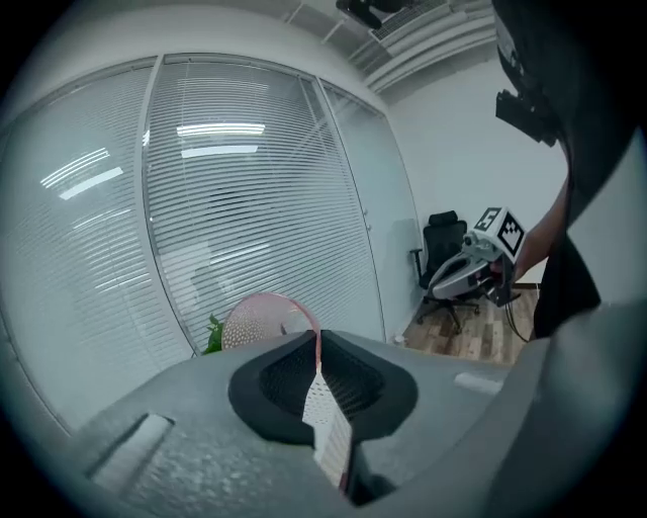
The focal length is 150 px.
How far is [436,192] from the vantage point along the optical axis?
59.55 inches

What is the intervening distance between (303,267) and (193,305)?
1.587 ft

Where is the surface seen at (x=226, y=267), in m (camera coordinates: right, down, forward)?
(-0.360, 0.038, 0.523)

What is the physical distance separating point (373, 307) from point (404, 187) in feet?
4.426

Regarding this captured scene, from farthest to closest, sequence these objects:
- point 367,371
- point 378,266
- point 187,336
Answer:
point 378,266
point 187,336
point 367,371

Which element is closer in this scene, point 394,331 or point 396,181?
point 394,331

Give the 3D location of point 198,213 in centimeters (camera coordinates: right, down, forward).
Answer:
(-45.4, -16.1, 46.0)

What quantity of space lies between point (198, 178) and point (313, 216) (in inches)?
21.32

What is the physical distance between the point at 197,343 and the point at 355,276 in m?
0.860

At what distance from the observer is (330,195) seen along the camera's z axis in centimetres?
84.1

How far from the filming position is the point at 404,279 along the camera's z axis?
4.488ft

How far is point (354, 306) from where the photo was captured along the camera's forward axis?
0.922 meters

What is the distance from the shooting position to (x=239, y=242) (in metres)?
0.552

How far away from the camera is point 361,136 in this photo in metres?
1.079

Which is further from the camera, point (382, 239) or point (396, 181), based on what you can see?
point (396, 181)

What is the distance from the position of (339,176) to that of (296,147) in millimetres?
313

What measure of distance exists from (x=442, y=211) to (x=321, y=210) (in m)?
1.653

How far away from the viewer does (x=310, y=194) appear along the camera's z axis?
2.501 feet

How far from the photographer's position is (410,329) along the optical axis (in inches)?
53.91

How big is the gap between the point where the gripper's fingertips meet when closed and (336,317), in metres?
0.777

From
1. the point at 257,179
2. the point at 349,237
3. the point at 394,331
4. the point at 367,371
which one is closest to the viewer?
the point at 367,371

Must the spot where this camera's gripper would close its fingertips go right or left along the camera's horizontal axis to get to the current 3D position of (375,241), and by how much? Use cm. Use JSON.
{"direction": "right", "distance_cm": 38.1}

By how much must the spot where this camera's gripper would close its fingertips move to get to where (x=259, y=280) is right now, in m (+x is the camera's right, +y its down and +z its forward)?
(-0.266, 0.041, 0.486)

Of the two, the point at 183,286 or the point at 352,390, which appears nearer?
the point at 352,390

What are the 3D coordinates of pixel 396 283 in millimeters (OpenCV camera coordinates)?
(657, 231, 1260)

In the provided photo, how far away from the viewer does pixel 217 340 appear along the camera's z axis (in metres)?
0.313

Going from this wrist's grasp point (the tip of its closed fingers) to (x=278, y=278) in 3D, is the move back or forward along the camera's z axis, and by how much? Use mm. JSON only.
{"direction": "forward", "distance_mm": 535}
